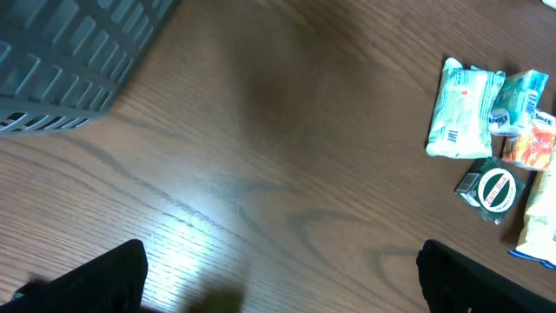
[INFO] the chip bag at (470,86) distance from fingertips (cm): 35.6
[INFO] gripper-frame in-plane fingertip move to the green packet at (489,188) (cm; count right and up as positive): (+26.6, -11.9)
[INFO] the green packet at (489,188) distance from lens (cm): 35.5
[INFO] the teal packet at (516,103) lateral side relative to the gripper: right
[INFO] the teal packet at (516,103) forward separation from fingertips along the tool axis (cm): 25.7
